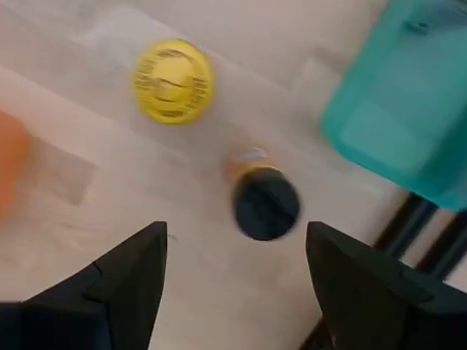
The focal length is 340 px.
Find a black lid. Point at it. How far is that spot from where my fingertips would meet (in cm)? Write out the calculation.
Where the fingertips would meet: pixel (239, 233), depth ~ 10.9 cm
Black lid: pixel (267, 204), depth ~ 21.0 cm
Forward = object depth - fingertip depth = 21.0 - 10.9 = 10.1 cm
Right of the fingertips ~ 2.7 cm
Down from the fingertips ~ -0.1 cm
Distance = sqrt(forward**2 + right**2 + down**2) = sqrt(10.1**2 + 2.7**2 + (-0.1)**2) = 10.5 cm
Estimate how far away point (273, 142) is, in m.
0.31
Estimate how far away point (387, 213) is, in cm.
33.3
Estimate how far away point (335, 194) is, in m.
0.33
